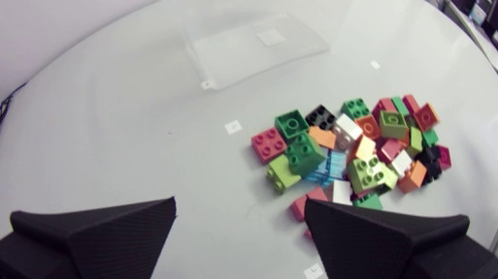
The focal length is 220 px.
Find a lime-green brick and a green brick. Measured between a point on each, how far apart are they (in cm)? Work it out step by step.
Lime-green brick: at (280, 175), depth ≈ 21.7 cm
Green brick: at (305, 156), depth ≈ 20.5 cm
Offset in the image plane ≈ 3.0 cm
Depth offset = 21.7 − 20.5 = 1.2 cm
Straight-line distance = √(offset in the image plane² + depth offset²) = √(3.0² + 1.2²) = 3.2 cm
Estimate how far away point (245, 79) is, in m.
0.32
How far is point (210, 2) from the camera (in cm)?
17.2
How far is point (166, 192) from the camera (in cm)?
24.9
